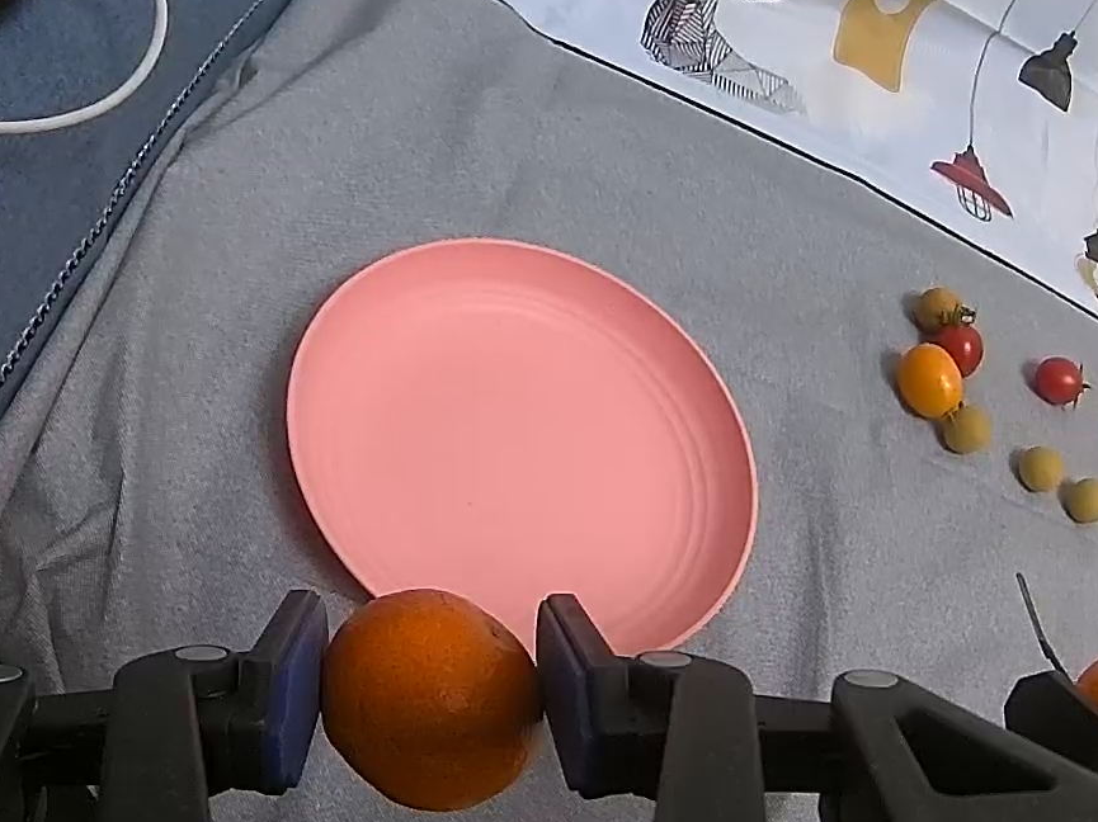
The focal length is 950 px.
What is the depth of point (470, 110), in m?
0.497
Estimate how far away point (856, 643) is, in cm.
37.1
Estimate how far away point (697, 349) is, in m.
0.410
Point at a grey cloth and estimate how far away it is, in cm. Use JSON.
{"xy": [133, 514], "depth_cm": 31.3}
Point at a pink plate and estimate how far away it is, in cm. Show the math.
Location: (508, 428)
Endpoints: (293, 362), (754, 524)
Apparent size = √((754 − 293)² + (524 − 362)²) = 489 px
Actual size ≈ 19.6 cm
Distance from the camera = focal length × actual size / apparent size = 950 × 19.6 / 489 = 38.1 cm
